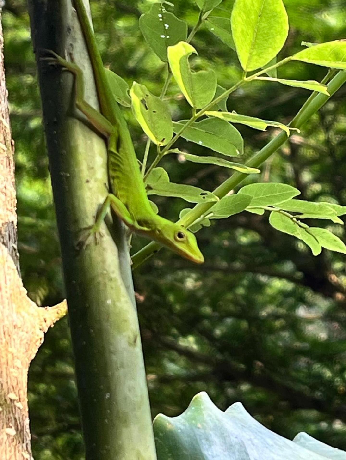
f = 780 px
### camera to the yellow-green leaf at pixel (x=249, y=120) distance pls
Measure in inches.
10.3 in.

### distance from camera to the surface at (x=77, y=102)? Measure in inches.
9.8 in.

### Depth reading at the surface at (x=98, y=389)? Measure in inches.
8.9 in.

### Give the depth of the surface at (x=80, y=120) relative to the camera. Measure in inches.
9.8 in.

### How much distance separates the camera from the surface at (x=117, y=343)? Measure in inches.
9.1 in.

### how far is it the yellow-green leaf at pixel (x=249, y=120) to the surface at (x=98, y=389)
Measure in inches.
4.0 in.

### For the log: distance between the surface at (x=117, y=343) and the surface at (x=77, y=102)? Measure in inches.
3.1 in.

